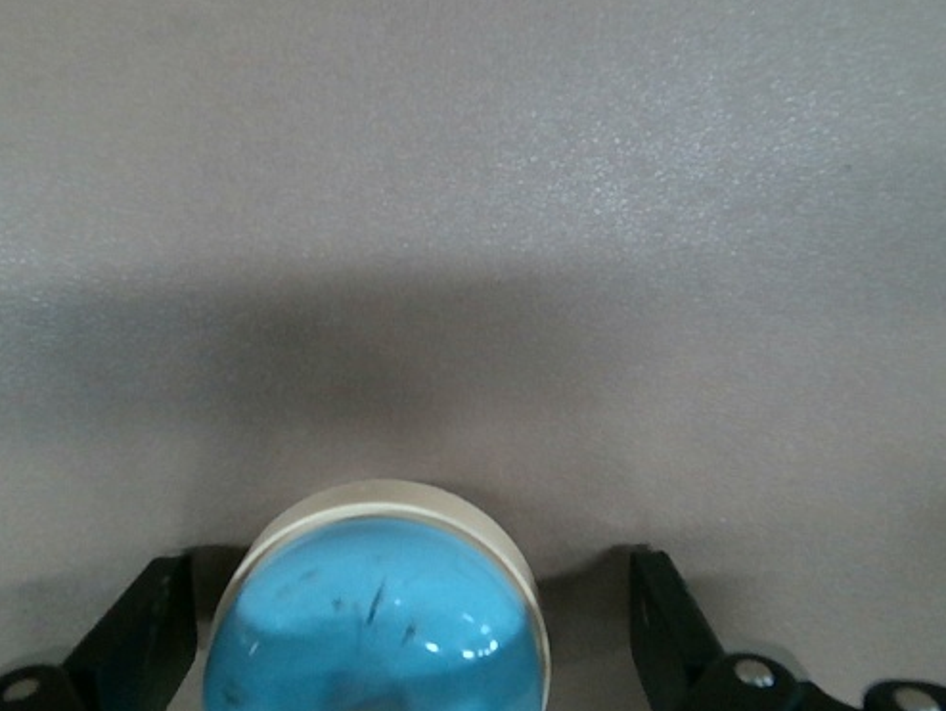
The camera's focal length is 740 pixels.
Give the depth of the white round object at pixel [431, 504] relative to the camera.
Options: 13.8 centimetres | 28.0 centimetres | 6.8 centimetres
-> 13.8 centimetres
